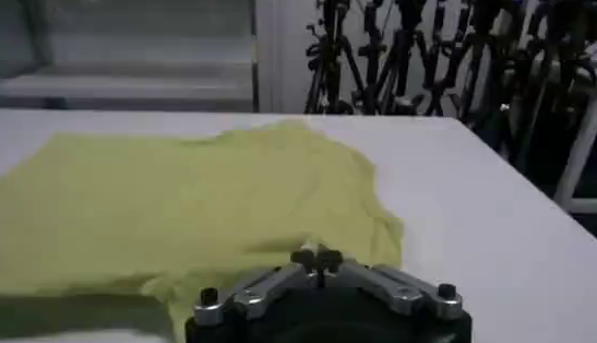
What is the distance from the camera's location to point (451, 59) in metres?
1.401

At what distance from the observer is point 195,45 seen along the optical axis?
1.493 metres

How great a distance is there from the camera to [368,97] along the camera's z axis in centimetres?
131.3

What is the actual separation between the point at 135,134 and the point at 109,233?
311 mm

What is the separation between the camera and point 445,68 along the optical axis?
58.22 inches

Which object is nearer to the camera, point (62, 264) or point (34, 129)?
point (62, 264)

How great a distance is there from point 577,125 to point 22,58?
6.824 ft

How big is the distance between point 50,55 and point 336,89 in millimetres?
1210

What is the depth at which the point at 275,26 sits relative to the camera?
160.2 cm

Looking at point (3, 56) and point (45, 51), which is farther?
point (45, 51)

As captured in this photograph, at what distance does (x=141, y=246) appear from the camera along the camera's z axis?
36.2 cm

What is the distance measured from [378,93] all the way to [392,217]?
39.36 inches

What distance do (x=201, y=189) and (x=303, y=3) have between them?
1344mm

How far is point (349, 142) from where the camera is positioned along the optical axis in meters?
0.626

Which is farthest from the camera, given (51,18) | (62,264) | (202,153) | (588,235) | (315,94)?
(51,18)

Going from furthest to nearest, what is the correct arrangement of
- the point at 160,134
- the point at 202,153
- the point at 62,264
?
the point at 160,134, the point at 202,153, the point at 62,264

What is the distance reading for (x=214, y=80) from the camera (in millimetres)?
1265

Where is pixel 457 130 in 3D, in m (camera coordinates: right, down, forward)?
(0.309, -0.079, 0.693)

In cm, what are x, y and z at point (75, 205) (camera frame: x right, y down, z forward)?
(-26.6, 4.1, 43.4)

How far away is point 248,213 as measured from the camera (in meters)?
0.424

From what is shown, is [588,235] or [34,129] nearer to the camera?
[588,235]

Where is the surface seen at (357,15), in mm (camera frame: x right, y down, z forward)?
(259, -679, 1588)

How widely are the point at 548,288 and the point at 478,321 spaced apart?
0.089 metres
